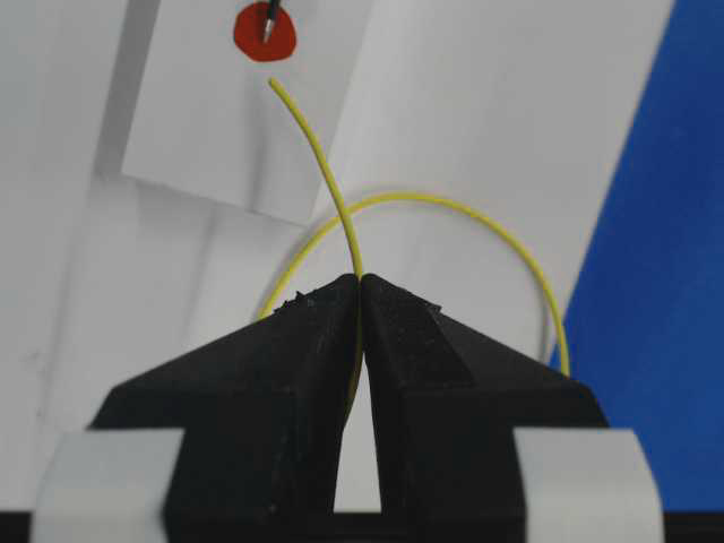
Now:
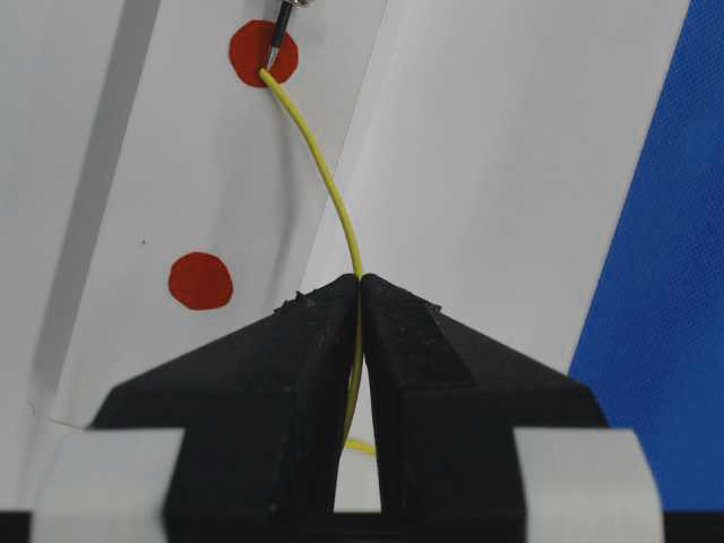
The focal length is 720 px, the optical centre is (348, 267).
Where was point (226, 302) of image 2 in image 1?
[288, 54]
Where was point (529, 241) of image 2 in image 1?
[577, 22]
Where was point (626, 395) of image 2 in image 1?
[671, 183]
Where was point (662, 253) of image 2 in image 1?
[708, 38]
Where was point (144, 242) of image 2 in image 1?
out of view
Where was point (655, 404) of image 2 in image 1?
[700, 192]
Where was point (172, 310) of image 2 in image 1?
[236, 62]
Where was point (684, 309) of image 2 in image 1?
out of view
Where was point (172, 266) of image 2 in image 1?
[235, 17]
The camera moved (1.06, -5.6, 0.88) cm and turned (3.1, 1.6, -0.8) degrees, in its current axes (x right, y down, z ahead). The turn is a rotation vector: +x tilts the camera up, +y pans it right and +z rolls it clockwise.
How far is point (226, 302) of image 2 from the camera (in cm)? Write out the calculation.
Same point in image 1: (288, 54)
Lens distortion: small
Without the rotation = (288, 54) rotated by (-3.1, -1.6, 0.8) degrees = (271, 94)
Shift in y = 94 - 302 = -208 px
Pixels from centre = 94 - 267 = -173 px
Depth = (focal length · move down - pixels from centre · move ahead) / shift = (720 · (-5.6) - (-173) · 0.88) / (-208) = (-4032 - (-152.24)) / (-208) = -3879.76 / (-208) = 18.7 cm
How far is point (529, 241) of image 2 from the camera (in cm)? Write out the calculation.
Same point in image 1: (577, 22)
Lens distortion: small
Without the rotation = (577, 22) rotated by (-3.1, -1.6, 0.8) degrees = (555, 70)
Shift in y = 70 - 241 = -171 px
Pixels from centre = 70 - 267 = -197 px
Depth = (focal length · move down - pixels from centre · move ahead) / shift = (720 · (-5.6) - (-197) · 0.88) / (-171) = (-4032 - (-173.36)) / (-171) = -3858.64 / (-171) = 22.6 cm
